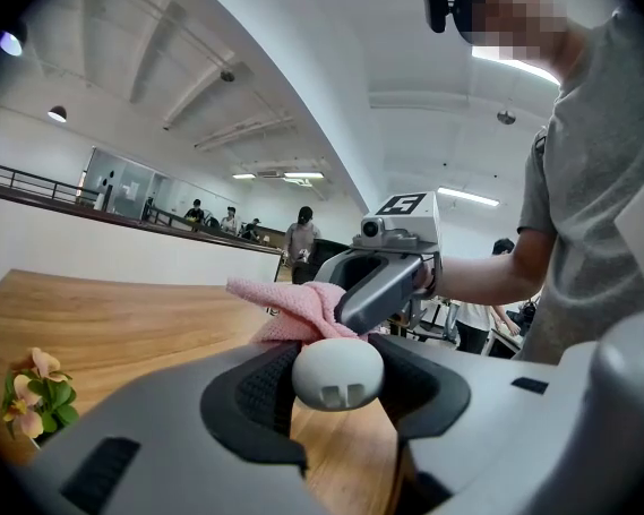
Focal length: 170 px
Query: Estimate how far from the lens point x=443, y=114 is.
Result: The depth is 1.70 m.
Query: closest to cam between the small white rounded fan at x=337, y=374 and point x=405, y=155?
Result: The closer one is the small white rounded fan at x=337, y=374.
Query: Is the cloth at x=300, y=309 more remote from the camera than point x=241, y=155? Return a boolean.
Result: False
